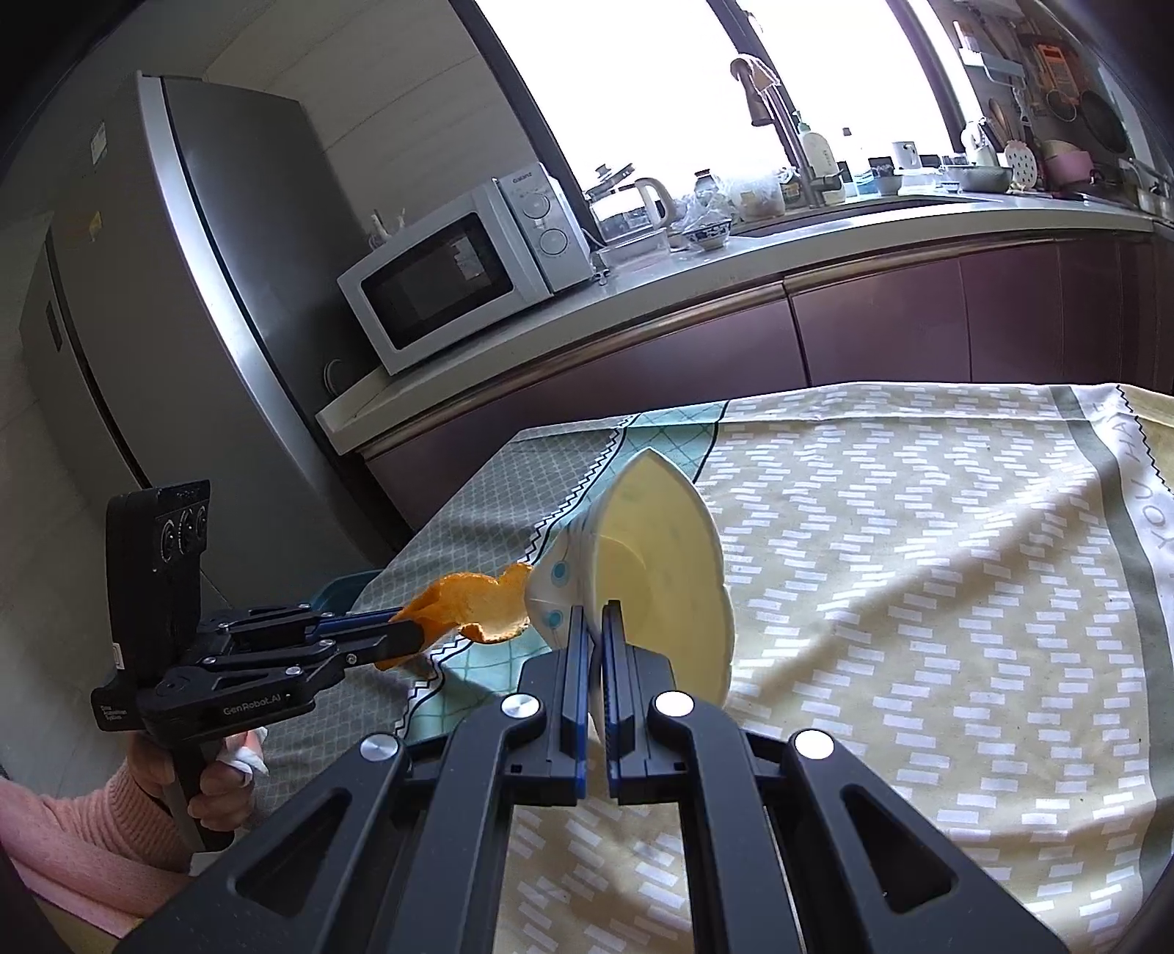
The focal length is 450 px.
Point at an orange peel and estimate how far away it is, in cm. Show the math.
Pixel: (470, 606)
Edges: (457, 572), (468, 639)
Apparent size = sqrt((468 - 457)^2 + (639 - 572)^2) = 68 px
Real size: about 3.3 cm
Depth = focal length * real size / apparent size = 450 * 3.3 / 68 = 21.8 cm
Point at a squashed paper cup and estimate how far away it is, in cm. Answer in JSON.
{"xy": [661, 580], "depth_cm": 14.8}
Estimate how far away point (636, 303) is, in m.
0.556
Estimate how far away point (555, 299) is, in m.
0.737
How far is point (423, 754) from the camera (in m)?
0.070
